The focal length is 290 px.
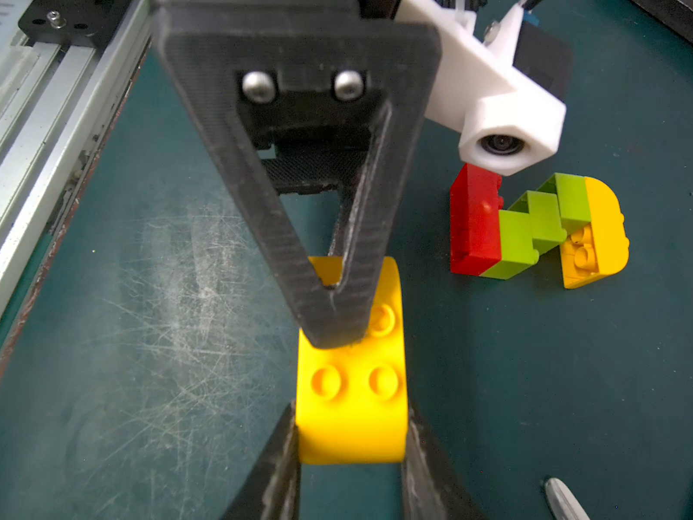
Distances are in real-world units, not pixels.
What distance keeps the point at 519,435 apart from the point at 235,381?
169mm

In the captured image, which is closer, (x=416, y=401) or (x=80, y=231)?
(x=416, y=401)

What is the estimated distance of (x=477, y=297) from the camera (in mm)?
199

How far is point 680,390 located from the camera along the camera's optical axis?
0.19m

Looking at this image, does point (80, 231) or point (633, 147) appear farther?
point (633, 147)

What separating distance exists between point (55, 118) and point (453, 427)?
351 millimetres

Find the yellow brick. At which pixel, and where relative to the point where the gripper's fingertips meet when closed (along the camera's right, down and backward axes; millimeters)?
[348,396], offset (1, -12, 11)

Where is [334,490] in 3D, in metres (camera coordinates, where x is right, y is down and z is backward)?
(-0.006, 0.114, -0.157)

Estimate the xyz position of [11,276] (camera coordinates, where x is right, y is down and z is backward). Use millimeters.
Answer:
(-213, 10, -183)

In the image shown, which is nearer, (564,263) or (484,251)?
(484,251)

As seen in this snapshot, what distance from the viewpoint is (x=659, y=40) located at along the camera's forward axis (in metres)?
0.31

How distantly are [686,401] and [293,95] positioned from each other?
28.3 cm

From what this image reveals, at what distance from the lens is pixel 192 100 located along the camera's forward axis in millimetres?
60

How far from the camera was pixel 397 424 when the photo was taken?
0.08 metres

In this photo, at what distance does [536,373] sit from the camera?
185 millimetres

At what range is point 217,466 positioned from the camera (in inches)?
6.18

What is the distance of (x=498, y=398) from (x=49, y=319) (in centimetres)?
27.7

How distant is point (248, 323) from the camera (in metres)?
0.18
